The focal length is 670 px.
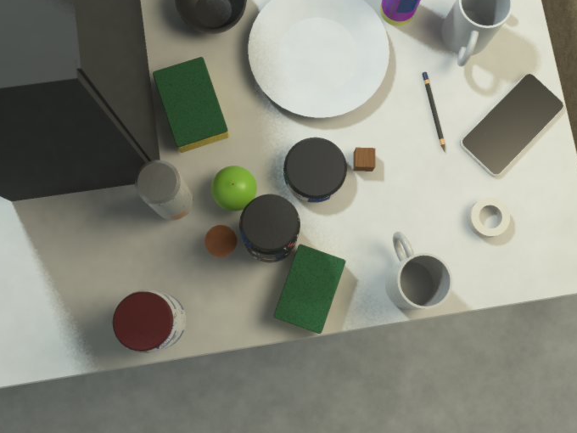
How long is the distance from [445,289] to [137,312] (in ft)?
1.224

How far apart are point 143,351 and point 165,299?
0.065m

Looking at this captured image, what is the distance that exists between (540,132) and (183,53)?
51.5 centimetres

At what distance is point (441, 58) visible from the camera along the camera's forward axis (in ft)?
3.141

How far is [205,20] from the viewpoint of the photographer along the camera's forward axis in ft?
3.129

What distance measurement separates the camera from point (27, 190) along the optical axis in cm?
86.5

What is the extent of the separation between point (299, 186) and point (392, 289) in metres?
0.181

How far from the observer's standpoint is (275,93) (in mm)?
924

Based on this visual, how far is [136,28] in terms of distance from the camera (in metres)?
0.875

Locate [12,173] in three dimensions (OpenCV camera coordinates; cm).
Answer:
(-31.7, -4.9, 77.6)

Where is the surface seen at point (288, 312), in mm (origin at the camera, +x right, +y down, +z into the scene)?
(1, 122, 861)

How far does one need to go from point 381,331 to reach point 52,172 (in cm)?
100.0

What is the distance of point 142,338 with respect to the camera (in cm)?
78.0

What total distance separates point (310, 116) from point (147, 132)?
0.728ft

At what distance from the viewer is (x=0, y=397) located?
5.115 feet

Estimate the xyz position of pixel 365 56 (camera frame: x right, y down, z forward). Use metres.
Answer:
(0.109, -0.227, 0.946)

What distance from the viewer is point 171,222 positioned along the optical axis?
91.2 cm

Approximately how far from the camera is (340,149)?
3.063 ft
